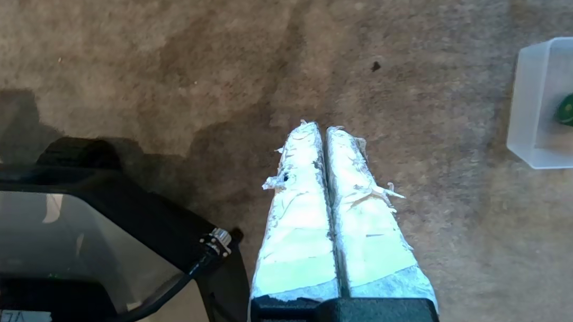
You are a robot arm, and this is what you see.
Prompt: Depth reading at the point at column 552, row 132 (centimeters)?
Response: 55.1 centimeters

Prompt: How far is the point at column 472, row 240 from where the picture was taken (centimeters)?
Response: 60.3 centimeters

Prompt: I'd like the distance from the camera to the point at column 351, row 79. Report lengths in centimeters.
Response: 54.1 centimeters

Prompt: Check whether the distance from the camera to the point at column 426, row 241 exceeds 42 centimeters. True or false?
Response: True

